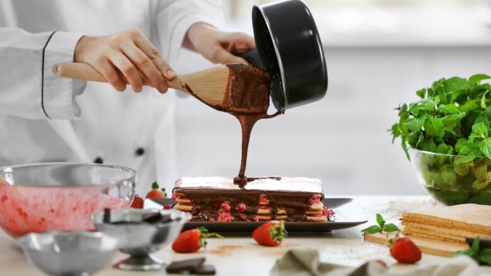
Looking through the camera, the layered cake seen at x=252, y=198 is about 137.7 centimetres away.
